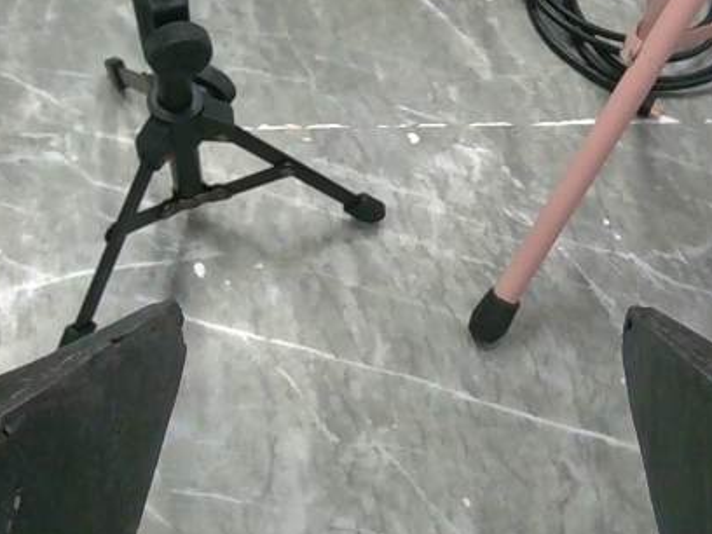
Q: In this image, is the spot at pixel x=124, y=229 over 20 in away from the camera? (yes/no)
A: no
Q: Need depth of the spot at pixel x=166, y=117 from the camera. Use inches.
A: ~12.2 in
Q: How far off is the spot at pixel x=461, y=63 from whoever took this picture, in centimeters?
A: ~46.2 cm
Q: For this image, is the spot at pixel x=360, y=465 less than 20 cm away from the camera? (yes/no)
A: no
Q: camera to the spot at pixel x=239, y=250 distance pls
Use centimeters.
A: ~39.5 cm
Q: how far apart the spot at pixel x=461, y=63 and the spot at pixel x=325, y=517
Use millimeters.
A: ~277 mm
